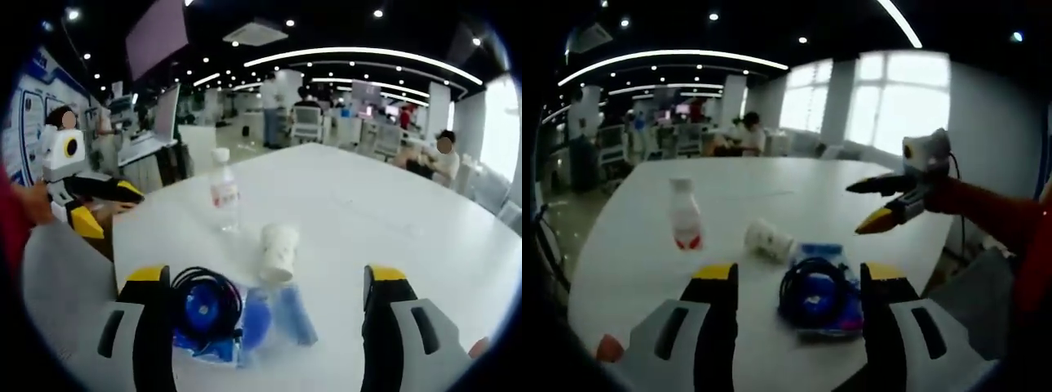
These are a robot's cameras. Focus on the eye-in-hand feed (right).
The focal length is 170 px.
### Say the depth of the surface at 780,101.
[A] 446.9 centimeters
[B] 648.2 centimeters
[A]

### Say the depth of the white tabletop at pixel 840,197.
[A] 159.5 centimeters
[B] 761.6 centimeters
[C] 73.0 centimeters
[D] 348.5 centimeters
[C]

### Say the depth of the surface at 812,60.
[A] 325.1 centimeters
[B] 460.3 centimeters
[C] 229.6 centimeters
[A]

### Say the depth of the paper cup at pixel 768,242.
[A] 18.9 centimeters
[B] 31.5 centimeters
[B]

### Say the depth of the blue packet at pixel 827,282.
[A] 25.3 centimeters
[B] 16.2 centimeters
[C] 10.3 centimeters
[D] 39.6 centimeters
[A]

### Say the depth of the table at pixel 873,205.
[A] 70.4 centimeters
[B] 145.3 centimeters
[A]

